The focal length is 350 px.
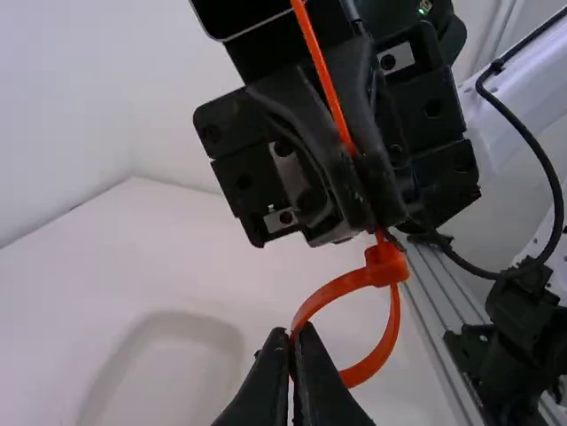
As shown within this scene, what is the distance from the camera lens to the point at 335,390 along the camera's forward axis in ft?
0.20

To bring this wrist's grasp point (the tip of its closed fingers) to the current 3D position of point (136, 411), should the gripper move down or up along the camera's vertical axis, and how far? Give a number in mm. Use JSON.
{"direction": "down", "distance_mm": 157}

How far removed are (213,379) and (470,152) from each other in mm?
364

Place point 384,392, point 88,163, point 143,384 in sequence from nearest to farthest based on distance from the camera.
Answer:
point 143,384 → point 384,392 → point 88,163

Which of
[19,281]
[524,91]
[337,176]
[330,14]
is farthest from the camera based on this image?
[19,281]

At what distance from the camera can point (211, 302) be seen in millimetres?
521

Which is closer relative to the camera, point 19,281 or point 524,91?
point 524,91

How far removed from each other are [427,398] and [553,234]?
0.26 metres

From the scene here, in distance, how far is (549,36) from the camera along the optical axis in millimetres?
243

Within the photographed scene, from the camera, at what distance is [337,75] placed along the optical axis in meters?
0.10

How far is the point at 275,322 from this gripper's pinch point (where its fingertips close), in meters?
0.43

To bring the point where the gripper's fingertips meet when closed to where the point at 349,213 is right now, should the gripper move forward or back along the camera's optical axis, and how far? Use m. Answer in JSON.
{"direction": "back", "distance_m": 0.024}

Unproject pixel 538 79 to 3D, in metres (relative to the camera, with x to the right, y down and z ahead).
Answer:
(0.170, -0.094, 0.236)

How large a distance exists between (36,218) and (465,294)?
0.79 metres

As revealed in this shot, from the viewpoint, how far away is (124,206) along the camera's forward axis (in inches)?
29.65

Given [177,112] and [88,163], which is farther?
[177,112]

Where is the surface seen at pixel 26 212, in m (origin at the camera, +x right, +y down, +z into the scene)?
(-0.450, -0.006, 0.581)

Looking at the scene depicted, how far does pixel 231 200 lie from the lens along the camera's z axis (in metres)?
0.15

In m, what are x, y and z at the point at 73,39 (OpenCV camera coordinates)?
(-0.386, -0.314, 0.608)

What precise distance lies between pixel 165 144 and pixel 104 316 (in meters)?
0.55

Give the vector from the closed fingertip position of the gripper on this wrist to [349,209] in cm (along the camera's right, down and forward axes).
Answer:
(1.1, -3.6, -2.4)

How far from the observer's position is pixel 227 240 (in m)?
0.72

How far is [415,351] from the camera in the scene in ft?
1.71

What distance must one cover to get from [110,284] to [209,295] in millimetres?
145

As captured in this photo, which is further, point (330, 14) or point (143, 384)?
point (143, 384)

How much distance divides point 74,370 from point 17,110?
407 mm

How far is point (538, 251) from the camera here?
0.34m
